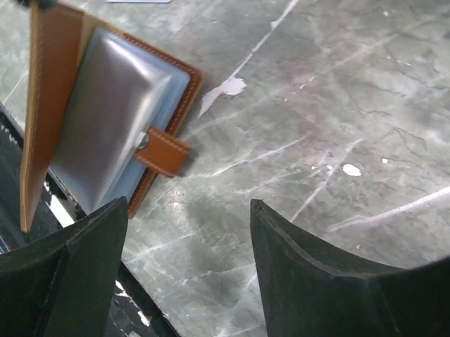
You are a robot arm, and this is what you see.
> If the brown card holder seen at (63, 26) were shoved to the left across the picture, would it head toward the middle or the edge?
the edge
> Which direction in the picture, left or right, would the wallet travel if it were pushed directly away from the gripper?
left
